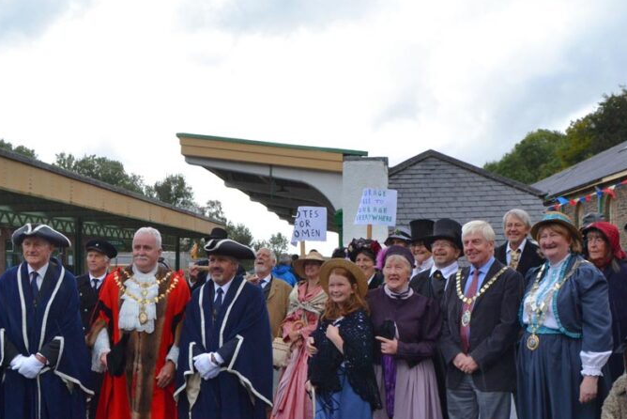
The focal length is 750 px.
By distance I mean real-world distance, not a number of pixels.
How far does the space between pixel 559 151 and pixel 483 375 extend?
59741 millimetres

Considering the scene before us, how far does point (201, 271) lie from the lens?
29.2 ft

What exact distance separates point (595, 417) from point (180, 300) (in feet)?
9.59

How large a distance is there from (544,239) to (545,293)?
1.13 ft

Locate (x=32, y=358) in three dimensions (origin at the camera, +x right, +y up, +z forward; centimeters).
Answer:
(-184, -98, 493)

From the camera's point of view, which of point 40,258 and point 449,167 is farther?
point 449,167

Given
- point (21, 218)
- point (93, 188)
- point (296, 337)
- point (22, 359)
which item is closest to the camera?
point (22, 359)

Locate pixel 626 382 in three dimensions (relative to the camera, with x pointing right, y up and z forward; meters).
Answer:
(1.75, -0.97, 4.11)

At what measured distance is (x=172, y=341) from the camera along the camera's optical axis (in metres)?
5.39

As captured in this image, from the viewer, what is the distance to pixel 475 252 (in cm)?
497

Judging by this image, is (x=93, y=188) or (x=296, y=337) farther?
(x=93, y=188)

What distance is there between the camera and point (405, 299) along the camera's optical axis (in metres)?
5.09

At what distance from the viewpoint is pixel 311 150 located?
13.6 meters

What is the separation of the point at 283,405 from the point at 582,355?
284 centimetres

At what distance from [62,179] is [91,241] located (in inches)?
432

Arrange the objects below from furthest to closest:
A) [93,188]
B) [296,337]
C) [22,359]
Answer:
1. [93,188]
2. [296,337]
3. [22,359]

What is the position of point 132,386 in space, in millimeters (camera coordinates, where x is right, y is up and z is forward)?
(-1279, -1255, 5312)

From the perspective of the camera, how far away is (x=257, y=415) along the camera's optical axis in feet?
16.7

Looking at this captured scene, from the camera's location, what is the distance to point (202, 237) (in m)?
33.2

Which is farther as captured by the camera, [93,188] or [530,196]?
[93,188]

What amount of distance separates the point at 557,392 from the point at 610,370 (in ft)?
2.16

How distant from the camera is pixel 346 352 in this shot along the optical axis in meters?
4.81

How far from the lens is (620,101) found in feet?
175
